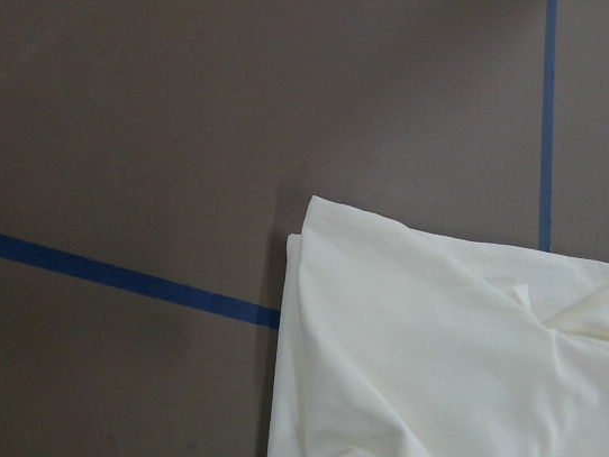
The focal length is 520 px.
Q: I want to know how far the point at (x=33, y=144) is from the camera. [cm]
A: 25.6 cm
Q: Note to self: check how much farther the point at (x=496, y=157) is from the camera than the point at (x=211, y=129). [cm]
A: 6.5 cm
Q: Tell me which of the point at (x=507, y=352) and the point at (x=25, y=346) sits nearer to the lens.
A: The point at (x=25, y=346)
